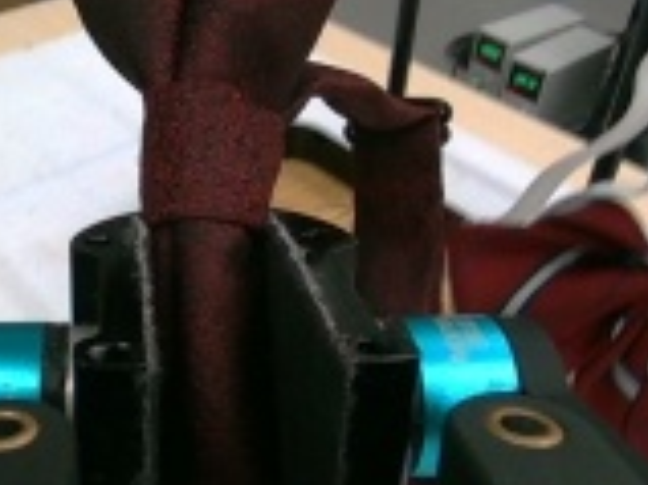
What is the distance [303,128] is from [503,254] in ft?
0.563

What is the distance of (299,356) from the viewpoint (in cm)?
9.1

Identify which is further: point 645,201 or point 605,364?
point 645,201

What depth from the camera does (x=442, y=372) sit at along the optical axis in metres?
0.084

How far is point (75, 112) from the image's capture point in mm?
468

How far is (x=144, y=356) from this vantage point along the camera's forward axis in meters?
0.078

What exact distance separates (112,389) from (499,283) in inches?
8.04

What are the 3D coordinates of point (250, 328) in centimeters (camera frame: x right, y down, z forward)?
(-0.8, 1.0, 10.0)

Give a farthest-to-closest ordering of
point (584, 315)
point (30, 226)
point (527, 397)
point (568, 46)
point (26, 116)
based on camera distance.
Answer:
point (568, 46) > point (26, 116) > point (30, 226) > point (584, 315) > point (527, 397)

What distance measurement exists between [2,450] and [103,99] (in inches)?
17.33

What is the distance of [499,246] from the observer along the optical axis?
26.7 cm

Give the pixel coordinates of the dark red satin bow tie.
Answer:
(230, 75)

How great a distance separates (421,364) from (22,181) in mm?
366

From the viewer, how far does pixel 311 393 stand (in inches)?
3.43

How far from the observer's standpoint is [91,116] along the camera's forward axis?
0.467 m

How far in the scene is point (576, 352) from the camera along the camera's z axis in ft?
0.891

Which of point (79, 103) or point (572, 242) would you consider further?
point (79, 103)

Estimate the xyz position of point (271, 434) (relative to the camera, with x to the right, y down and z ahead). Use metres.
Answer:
(-0.006, 0.021, 0.098)
